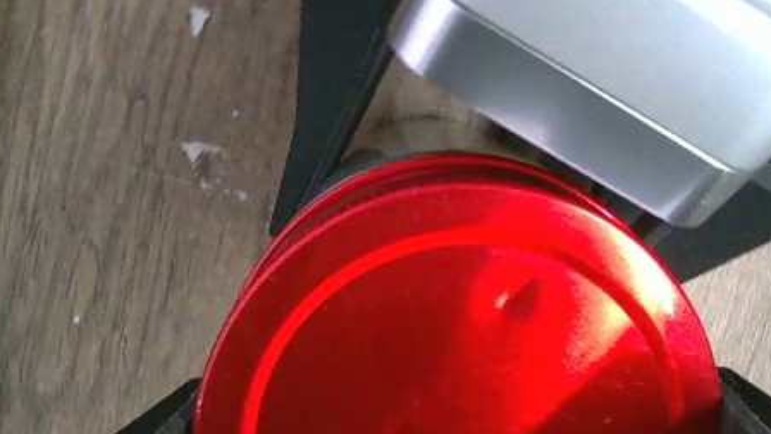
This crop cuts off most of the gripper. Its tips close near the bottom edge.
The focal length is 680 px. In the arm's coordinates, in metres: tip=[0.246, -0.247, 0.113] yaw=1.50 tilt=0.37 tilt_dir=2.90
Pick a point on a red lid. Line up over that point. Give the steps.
Red lid: pixel (460, 378)
Going straight down, the gripper lands at: (462, 413)
Offset right in the picture: about -0.002 m
Offset up in the picture: about 0.011 m
Picture right, in the arm's axes = (cos(yaw), sin(yaw)) = (cos(1.50), sin(1.50)) = (0.071, 0.997)
Picture up, in the arm's axes = (-sin(yaw), cos(yaw)) = (-0.997, 0.071)
Move = offset right * picture right + offset up * picture up = -0.002 * (0.071, 0.997) + 0.011 * (-0.997, 0.071) = (-0.011, -0.001) m
New position = tip + move = (0.246, -0.247) + (-0.011, -0.001) = (0.235, -0.248) m
Distance to move = sqrt((-0.011)^2 + (-0.001)^2) = 0.011 m
Lined up already (within 0.02 m)? 0.011 < 0.02, so yes
